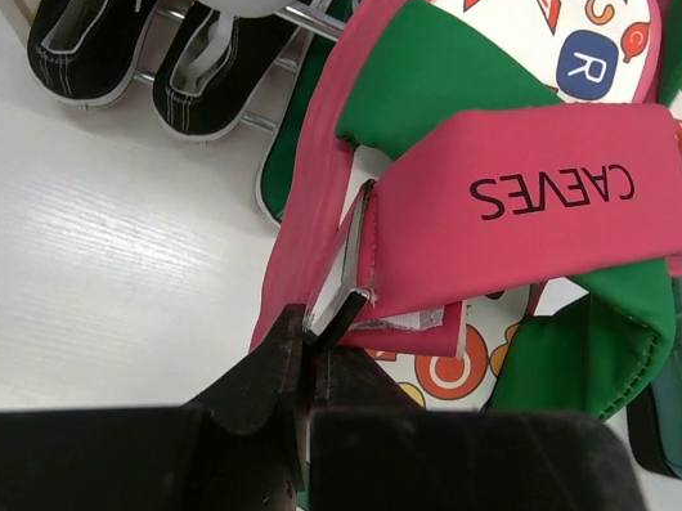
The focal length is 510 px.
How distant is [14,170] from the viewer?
1.221ft

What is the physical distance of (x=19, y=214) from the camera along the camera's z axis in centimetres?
37.1

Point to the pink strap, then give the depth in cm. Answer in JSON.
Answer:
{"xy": [526, 191], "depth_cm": 10.9}

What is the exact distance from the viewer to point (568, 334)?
15.6cm

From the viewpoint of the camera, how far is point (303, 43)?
16.54 inches

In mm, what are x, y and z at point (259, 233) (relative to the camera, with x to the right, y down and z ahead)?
(-69, -18, 423)

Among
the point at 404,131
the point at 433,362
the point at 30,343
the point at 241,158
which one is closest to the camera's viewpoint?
the point at 404,131

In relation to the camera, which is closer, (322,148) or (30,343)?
(322,148)

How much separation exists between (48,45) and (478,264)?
1.010 feet

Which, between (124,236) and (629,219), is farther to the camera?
(124,236)

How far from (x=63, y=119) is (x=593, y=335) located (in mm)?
397

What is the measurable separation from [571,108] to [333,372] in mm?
82

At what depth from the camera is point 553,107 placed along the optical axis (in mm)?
117

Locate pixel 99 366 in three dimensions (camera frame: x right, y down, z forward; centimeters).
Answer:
(-18.3, 8.4, 37.7)

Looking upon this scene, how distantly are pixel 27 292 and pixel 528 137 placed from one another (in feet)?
1.240

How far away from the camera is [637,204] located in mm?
114

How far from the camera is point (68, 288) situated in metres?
0.376

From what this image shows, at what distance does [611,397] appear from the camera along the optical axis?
0.136 m
